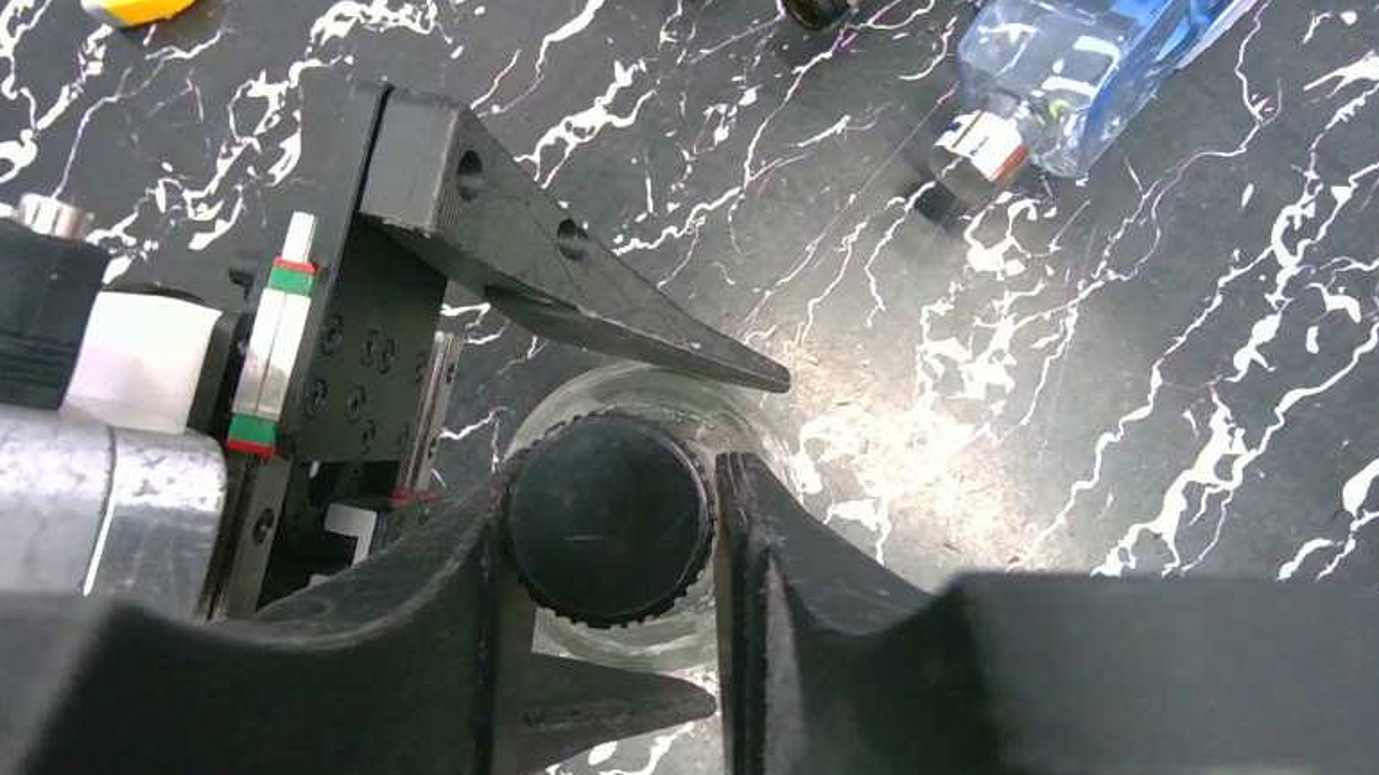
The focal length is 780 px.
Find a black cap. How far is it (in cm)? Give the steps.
Location: (608, 503)
Edges: (609, 413), (609, 626)
Size in pixels = 626 − 413 = 213 px
Real size ≈ 3.1 cm
Distance = focal length × real size ÷ size in pixels = 780 × 3.1 ÷ 213 = 11.4 cm
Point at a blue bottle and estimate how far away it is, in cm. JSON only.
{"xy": [1103, 13], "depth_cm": 29.3}
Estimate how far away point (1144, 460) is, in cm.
33.7
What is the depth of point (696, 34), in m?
0.377
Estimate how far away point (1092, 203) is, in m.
0.351
